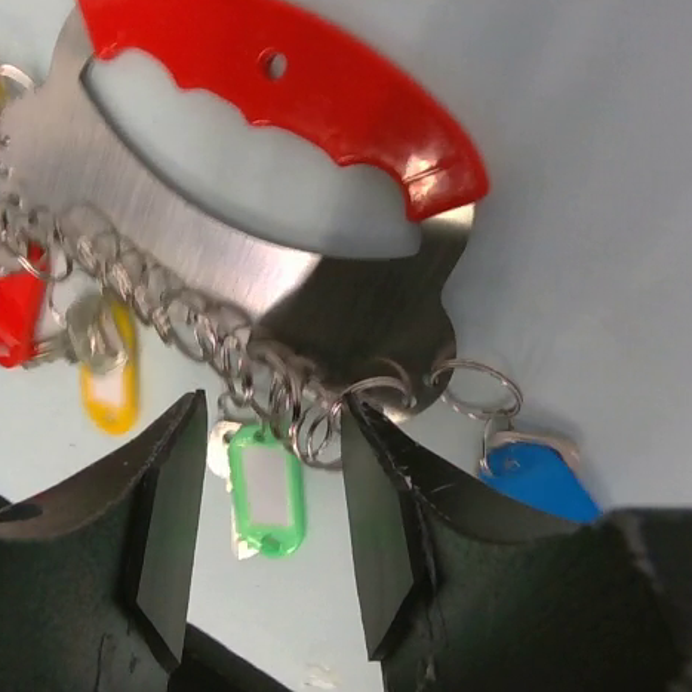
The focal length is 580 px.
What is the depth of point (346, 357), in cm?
16.2
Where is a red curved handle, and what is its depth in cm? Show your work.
Pixel: (217, 33)
Edges: (263, 124), (319, 18)
Span in pixels = √((319 − 263)² + (124 − 18)²) = 120 px
Physical span ≈ 2.8 cm
Distance from the camera = focal length × physical span / span in pixels = 580 × 2.8 / 120 = 13.5 cm
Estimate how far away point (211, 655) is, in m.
0.235
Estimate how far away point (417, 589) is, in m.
0.070
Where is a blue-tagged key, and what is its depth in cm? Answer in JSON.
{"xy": [529, 473], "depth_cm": 15.1}
